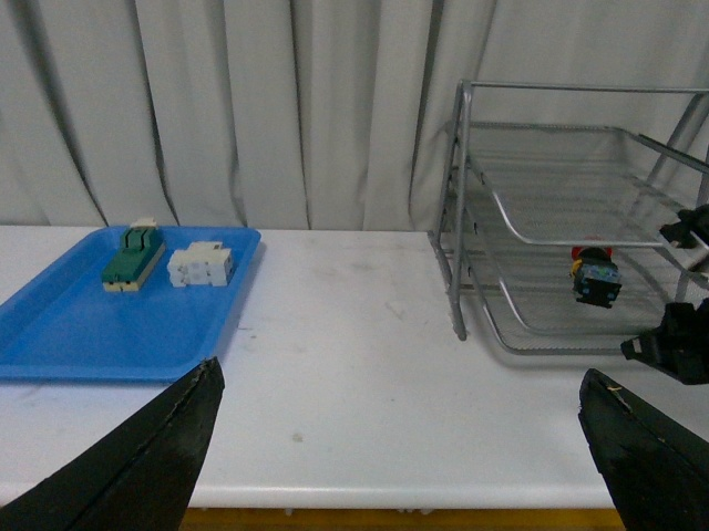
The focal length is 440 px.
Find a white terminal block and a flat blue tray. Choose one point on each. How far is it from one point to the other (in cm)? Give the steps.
White terminal block: pixel (201, 267), depth ≈ 60.2 cm
Flat blue tray: pixel (55, 333), depth ≈ 52.3 cm
Gap across the image ≈ 16.8 cm
Depth gap = 60.2 - 52.3 = 7.9 cm
Straight-line distance = √(gap across the image² + depth gap²) = √(16.8² + 7.9²) = 18.6 cm
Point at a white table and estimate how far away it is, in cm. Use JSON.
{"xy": [334, 333], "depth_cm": 53.5}
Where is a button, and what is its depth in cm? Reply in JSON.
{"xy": [595, 278], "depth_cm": 43.8}
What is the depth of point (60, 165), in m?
0.681
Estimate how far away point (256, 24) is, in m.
0.578
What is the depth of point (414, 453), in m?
0.386
